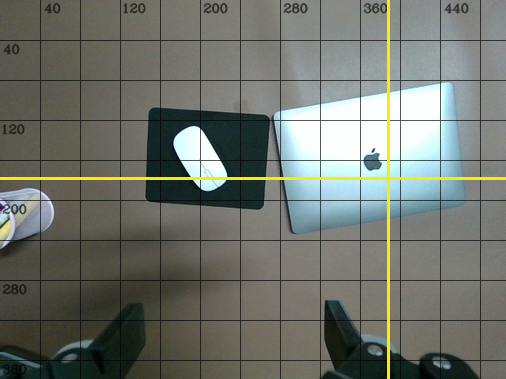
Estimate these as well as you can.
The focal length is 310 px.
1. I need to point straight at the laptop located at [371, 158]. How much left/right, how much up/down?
Right by 0.206 meters, up by 0.090 meters.
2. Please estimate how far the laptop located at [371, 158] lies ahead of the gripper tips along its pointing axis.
0.361 meters.
